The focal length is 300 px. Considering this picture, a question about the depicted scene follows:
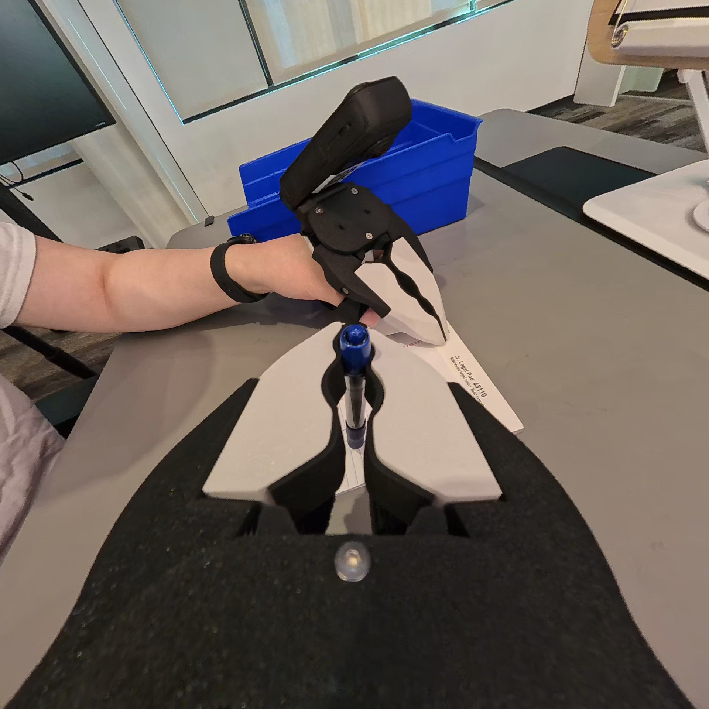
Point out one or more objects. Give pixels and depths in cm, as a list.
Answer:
- blue bin (422, 168): 31.7 cm
- pen (355, 383): 12.1 cm
- black wristband (219, 270): 28.3 cm

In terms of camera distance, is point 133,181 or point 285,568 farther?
point 133,181

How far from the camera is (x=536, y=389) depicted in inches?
8.22

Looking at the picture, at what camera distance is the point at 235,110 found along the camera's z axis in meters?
2.192

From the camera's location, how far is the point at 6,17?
0.944 meters

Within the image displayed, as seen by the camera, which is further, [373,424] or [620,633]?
[373,424]

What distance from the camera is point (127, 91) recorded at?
1.911m

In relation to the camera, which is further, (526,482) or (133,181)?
(133,181)

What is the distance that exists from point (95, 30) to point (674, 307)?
3056mm

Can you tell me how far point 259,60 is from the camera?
6.829 feet

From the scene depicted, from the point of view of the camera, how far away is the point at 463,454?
0.072 metres

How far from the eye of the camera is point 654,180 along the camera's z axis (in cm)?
32.3

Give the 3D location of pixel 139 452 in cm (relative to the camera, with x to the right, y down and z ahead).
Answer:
(-19.1, 8.7, 26.5)

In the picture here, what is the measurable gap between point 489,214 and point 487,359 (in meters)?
0.233

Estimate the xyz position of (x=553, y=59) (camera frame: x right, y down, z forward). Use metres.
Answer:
(1.606, -2.381, 2.402)

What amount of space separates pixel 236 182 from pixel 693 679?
10.002 ft

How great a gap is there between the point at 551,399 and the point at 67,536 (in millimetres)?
372

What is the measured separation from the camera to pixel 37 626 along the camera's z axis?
0.191 metres
